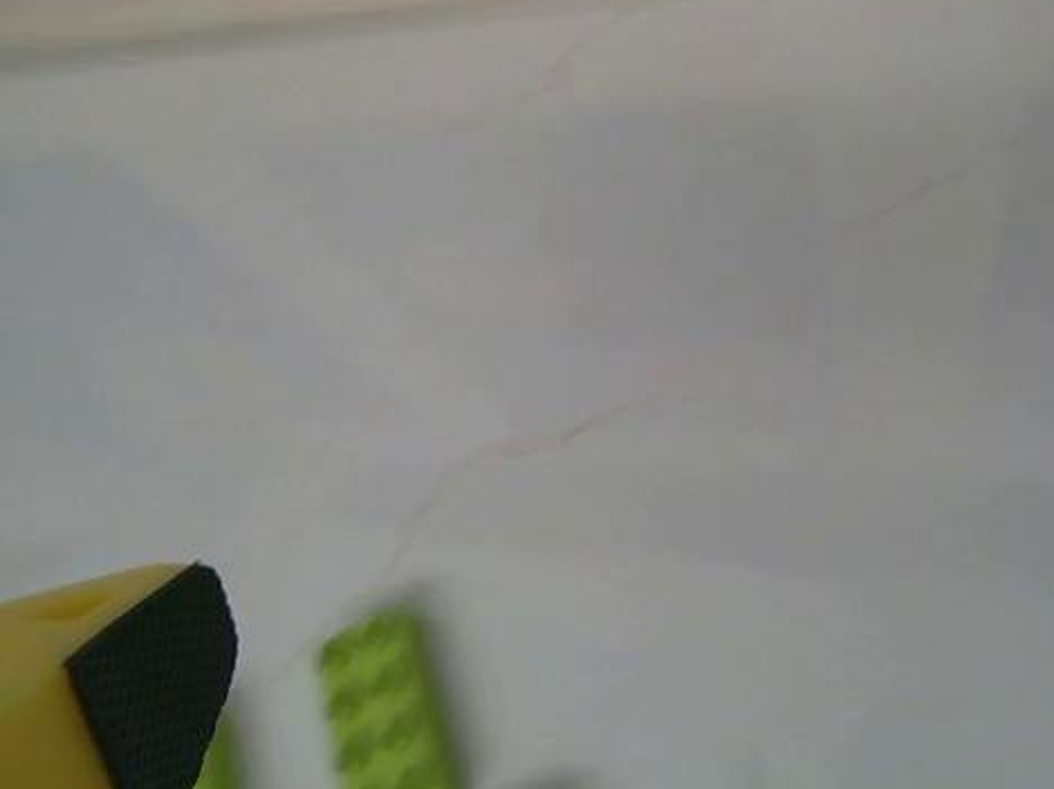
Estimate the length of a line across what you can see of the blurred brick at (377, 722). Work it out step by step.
Actual span ≈ 3.8 cm
Opposite edges: (328, 732), (449, 708)
Span in the image = sqrt((449 - 328)^2 + (732 - 708)^2) = 123 px
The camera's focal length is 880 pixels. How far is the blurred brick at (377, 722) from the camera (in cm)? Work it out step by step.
Depth = focal length * actual span / span in the image = 880 * 3.8 / 123 = 27.2 cm
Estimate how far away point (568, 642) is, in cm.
29.5
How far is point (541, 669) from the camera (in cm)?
29.3
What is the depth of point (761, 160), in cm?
37.1
